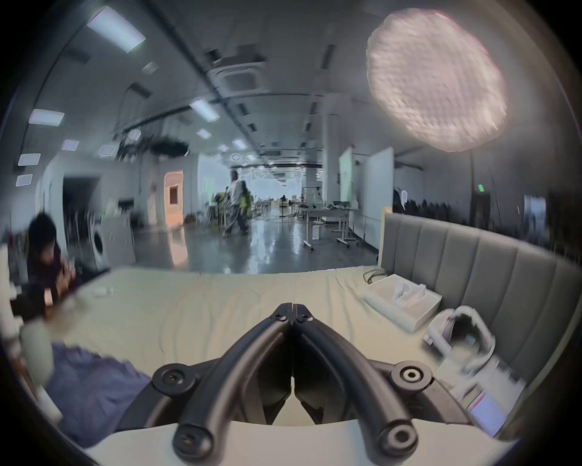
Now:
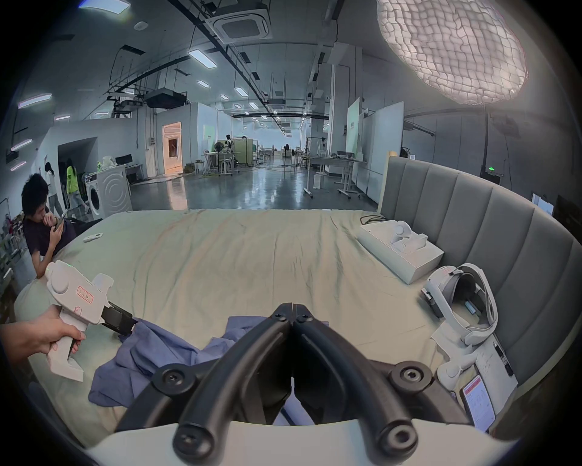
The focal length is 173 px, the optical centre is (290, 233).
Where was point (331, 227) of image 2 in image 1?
[338, 288]
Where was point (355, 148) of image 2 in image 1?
[349, 196]
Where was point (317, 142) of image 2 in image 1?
[312, 191]
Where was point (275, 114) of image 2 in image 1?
[271, 165]
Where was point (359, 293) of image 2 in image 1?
[370, 350]
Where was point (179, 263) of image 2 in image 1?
[203, 333]
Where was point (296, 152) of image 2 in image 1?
[293, 202]
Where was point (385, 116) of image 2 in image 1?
[376, 163]
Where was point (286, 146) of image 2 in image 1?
[283, 196]
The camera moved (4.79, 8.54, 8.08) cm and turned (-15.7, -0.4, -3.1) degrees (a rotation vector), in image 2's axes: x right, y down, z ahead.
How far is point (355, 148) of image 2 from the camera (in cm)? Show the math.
Same point in image 1: (349, 196)
Lens distortion: too large to triangulate
Estimated depth ≈ 335.2 cm
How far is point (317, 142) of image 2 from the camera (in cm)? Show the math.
Same point in image 1: (312, 191)
Lens distortion: too large to triangulate
Estimated depth ≈ 611.9 cm
